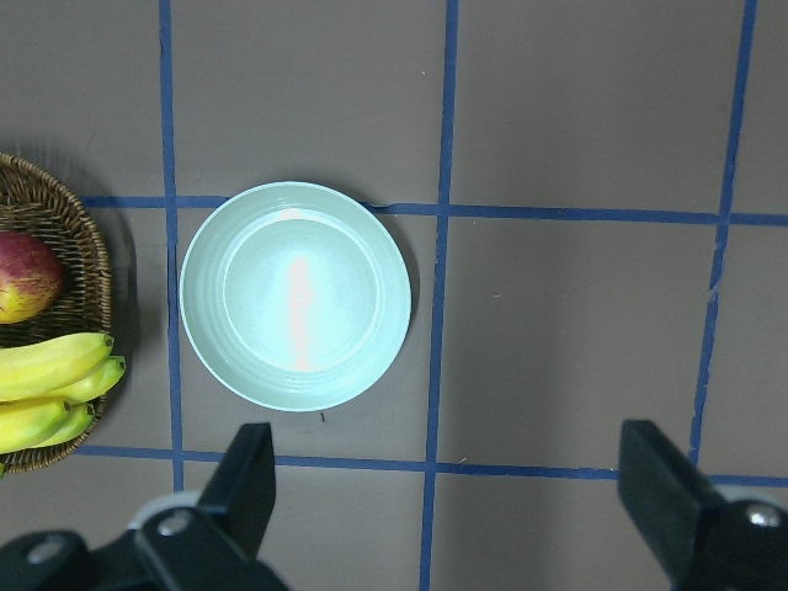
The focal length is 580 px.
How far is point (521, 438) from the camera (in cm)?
53.1
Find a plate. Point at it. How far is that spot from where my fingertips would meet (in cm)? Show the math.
Where the fingertips would meet: at (445, 433), depth ≈ 15.9 cm
Plate: at (293, 296), depth ≈ 51.0 cm
Ahead = object depth - fingertip depth = 51.0 - 15.9 = 35.1 cm
Right of the fingertips ≈ -10.9 cm
Down from the fingertips ≈ -3.6 cm
Total distance = sqrt(ahead^2 + right^2 + down^2) = sqrt(35.1^2 + (-10.9)^2 + (-3.6)^2) = 36.9 cm
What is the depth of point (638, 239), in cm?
49.8
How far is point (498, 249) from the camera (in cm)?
50.3
